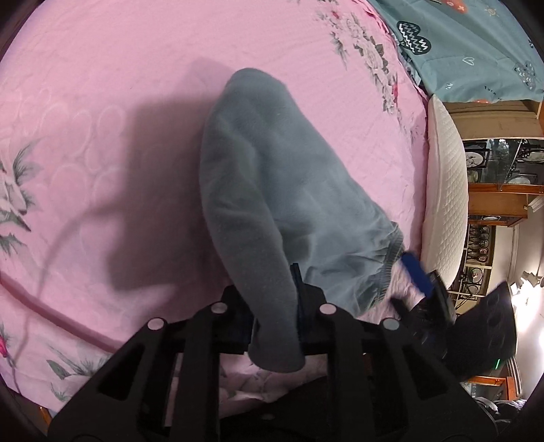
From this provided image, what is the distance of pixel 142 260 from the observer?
104 millimetres

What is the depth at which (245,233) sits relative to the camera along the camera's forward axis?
0.094 m

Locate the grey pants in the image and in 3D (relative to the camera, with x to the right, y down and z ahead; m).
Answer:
[272, 190], at (0.000, -0.019, 0.147)

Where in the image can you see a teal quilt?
[476, 51]

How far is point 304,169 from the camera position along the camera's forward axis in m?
0.155

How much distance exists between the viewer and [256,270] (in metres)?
0.086

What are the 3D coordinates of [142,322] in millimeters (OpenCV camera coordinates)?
(-80, 65, 99)

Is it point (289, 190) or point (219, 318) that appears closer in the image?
point (219, 318)

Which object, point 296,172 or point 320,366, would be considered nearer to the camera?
point 296,172

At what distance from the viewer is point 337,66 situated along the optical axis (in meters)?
0.219

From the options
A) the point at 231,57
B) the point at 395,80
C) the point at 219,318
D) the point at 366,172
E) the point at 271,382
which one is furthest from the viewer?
the point at 395,80

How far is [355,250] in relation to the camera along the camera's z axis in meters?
0.200

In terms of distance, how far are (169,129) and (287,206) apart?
98 mm

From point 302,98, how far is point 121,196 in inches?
7.01

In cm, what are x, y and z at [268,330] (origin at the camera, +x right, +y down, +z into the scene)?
(-0.2, 4.4, 7.3)

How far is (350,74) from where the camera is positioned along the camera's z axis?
0.783ft

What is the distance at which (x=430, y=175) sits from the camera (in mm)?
512

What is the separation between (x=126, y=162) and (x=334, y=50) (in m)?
0.287

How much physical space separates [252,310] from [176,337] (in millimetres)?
33

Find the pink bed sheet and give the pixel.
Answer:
(102,102)

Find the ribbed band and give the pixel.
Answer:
[388,272]
